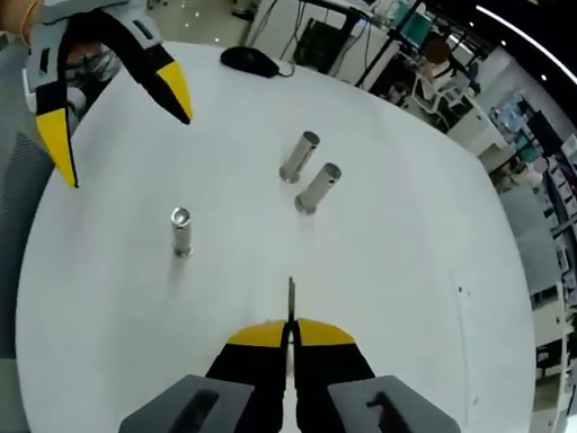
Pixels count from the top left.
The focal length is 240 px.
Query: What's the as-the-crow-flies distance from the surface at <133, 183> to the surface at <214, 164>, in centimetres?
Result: I'd say 9.2 cm.
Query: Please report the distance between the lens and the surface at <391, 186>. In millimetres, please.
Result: It's 355 mm away.
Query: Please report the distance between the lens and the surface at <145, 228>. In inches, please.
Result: Roughly 7.5 in from the viewpoint.
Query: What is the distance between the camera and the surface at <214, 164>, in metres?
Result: It's about 0.250 m away.
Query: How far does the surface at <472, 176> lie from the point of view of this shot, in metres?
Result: It's about 0.594 m away.
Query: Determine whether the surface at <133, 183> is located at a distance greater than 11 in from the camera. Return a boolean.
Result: false
